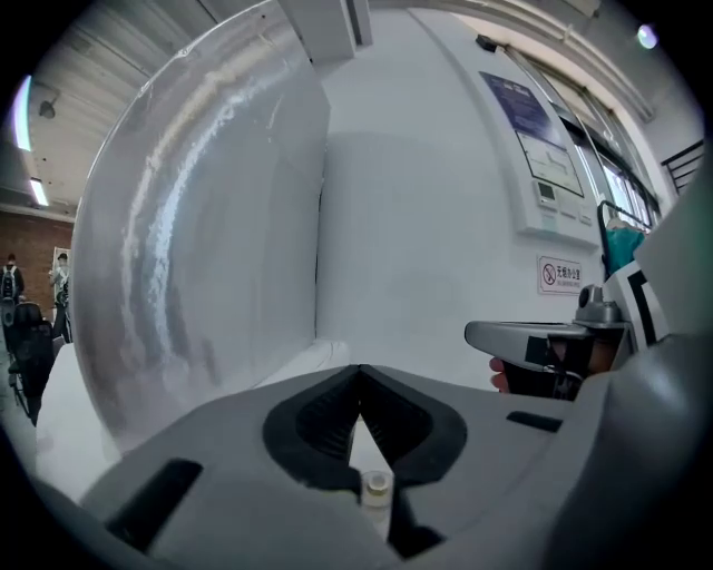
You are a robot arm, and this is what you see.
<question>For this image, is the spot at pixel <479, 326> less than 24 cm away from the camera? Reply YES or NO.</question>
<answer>YES.</answer>
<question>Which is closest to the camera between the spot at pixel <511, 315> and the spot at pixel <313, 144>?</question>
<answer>spot at pixel <313, 144></answer>
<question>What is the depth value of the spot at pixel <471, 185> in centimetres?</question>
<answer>38.4</answer>
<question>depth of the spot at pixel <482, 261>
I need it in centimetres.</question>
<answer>37.7</answer>
